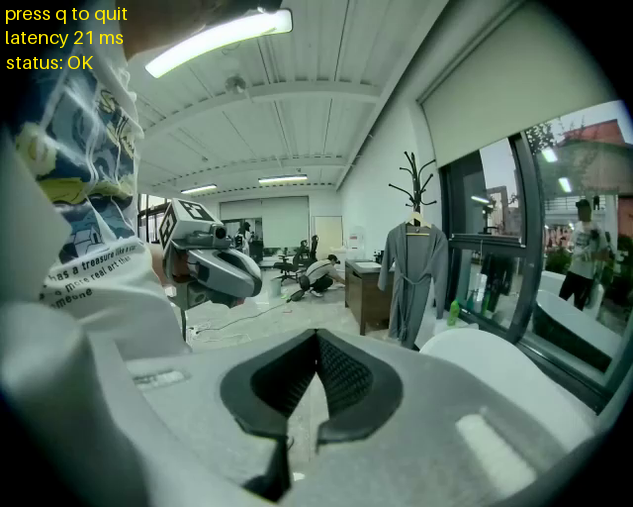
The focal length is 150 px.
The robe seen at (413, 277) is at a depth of ninety-three centimetres.
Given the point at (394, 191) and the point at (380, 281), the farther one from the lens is the point at (394, 191).
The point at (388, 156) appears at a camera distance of one hundred sixty-five centimetres.
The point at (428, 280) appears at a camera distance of eighty-three centimetres.
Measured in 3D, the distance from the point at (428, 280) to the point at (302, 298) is two hundred seventeen centimetres.
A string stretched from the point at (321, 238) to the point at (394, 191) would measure three hundred twenty-nine centimetres.
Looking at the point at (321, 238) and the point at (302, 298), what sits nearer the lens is the point at (302, 298).
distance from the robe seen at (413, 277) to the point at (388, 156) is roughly one hundred sixty-two centimetres
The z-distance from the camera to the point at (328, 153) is two hundred ninety-two centimetres.
